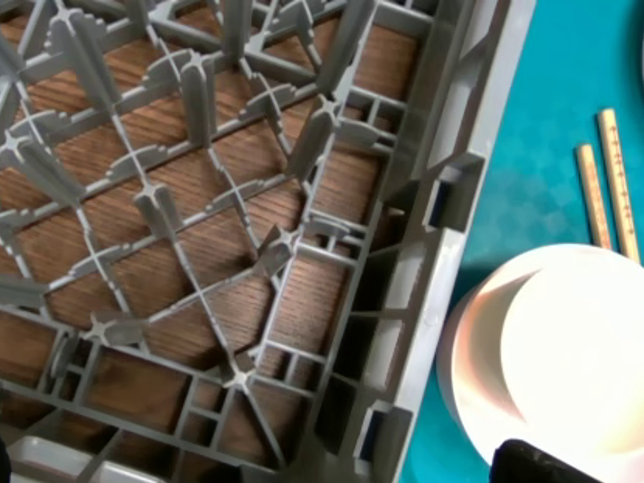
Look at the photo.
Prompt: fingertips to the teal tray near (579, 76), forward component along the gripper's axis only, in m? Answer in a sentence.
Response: The approach-axis offset between the TCP and the teal tray near (579, 76) is 0.244m.

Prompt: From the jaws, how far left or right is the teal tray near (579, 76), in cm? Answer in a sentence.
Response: The left-right offset of the teal tray near (579, 76) with respect to the end effector is 19.2cm to the right.

